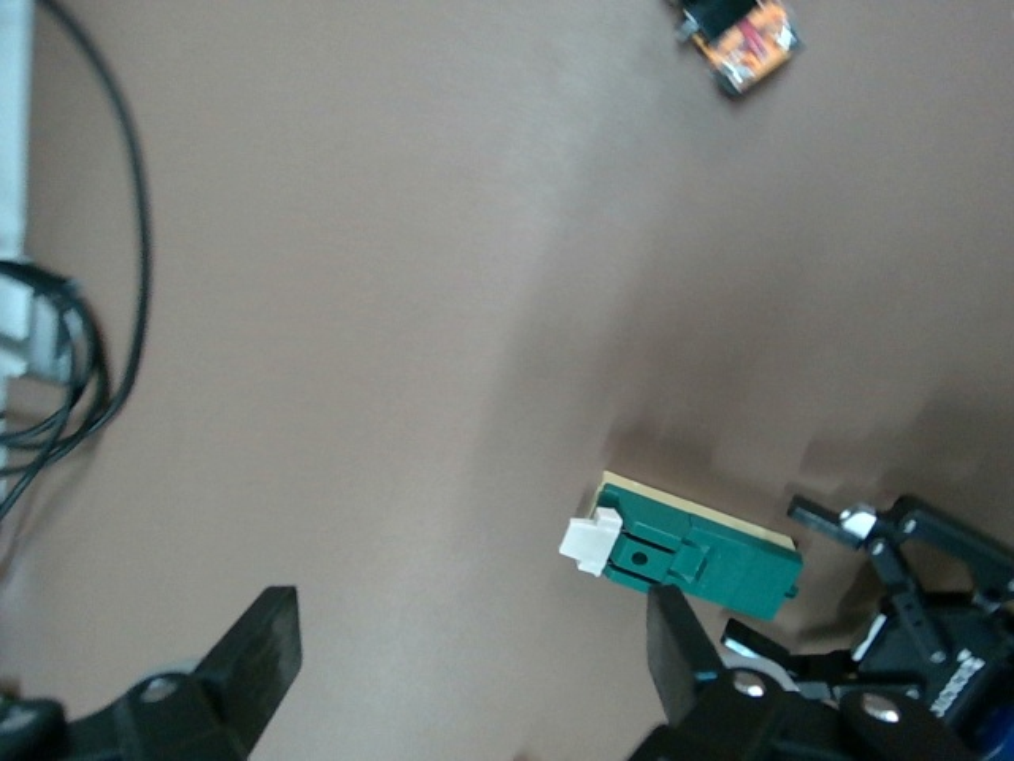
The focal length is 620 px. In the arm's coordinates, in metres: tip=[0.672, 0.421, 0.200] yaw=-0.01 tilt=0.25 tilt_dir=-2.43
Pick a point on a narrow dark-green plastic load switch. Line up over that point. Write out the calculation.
Narrow dark-green plastic load switch: pixel (645, 538)
Where the gripper would land: (557, 385)
Offset right in the image ≈ 0.054 m
Offset up in the image ≈ -0.070 m
Image right, in the arm's axes = (cos(yaw), sin(yaw)) = (cos(-0.01), sin(-0.01)) = (1.000, -0.010)
Image up, in the arm's axes = (-sin(yaw), cos(yaw)) = (0.010, 1.000)
Move = offset right · image right + offset up · image up = 0.054 · (1.000, -0.010) + (-0.070) · (0.010, 1.000) = (0.053, -0.071) m
Goal = tip + move = (0.672, 0.421) + (0.053, -0.071) = (0.725, 0.350) m
Length of the move = √(0.053² + (-0.071)²) = 0.089 m
Lined up already (within 0.02 m)? 0.089 ≥ 0.02, so no
